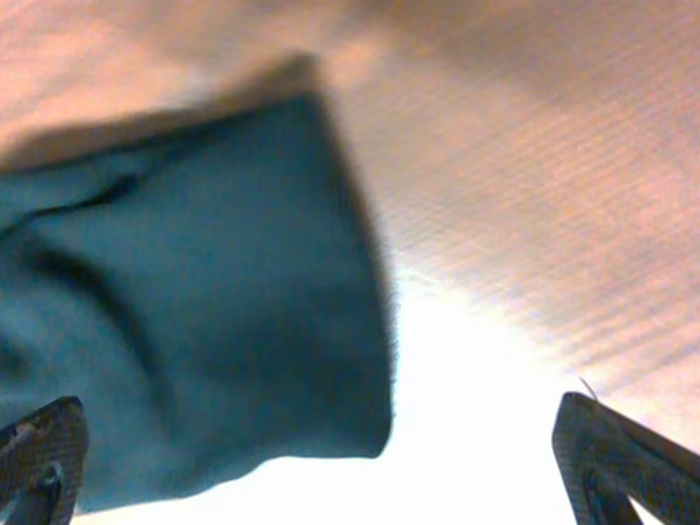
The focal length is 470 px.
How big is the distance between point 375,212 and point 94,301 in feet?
0.41

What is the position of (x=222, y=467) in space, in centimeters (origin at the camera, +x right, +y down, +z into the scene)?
(-6.0, 9.6, 21.8)

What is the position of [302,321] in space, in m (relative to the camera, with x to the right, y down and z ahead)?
(-0.020, 0.025, 0.199)

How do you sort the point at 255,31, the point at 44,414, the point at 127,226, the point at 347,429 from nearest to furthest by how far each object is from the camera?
the point at 44,414
the point at 255,31
the point at 127,226
the point at 347,429

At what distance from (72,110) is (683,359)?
0.26 meters

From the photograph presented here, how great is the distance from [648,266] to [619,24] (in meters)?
0.09

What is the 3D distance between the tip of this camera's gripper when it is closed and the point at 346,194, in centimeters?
10.7

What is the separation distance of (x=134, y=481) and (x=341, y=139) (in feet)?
0.61

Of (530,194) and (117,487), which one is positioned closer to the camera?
(530,194)

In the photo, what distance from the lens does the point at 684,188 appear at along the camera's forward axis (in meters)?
0.18

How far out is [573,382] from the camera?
206 mm

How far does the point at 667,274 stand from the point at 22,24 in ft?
0.86

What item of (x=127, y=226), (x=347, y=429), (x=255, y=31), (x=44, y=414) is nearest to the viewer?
(x=44, y=414)

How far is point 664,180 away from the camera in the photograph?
0.18m

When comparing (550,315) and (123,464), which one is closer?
(550,315)

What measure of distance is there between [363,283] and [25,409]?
0.560 feet

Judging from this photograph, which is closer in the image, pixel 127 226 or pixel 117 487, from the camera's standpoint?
pixel 127 226

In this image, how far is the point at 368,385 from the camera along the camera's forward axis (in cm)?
20.7

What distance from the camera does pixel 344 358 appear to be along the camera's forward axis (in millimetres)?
204

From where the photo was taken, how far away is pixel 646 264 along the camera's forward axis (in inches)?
7.49

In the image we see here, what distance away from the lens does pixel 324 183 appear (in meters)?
0.18

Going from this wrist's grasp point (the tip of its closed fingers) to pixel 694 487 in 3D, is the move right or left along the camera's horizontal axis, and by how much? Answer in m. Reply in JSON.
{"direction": "right", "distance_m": 0.052}

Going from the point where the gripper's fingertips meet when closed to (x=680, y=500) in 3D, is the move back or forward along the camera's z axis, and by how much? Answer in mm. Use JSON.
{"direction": "back", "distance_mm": 27}

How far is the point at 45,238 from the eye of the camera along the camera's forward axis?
18.9cm

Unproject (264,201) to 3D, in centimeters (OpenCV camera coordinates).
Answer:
(-3.4, -2.4, 18.3)

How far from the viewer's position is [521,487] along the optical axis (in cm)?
22.3

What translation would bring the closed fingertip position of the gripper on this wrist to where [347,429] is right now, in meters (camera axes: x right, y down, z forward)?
(0.006, 0.041, 0.120)
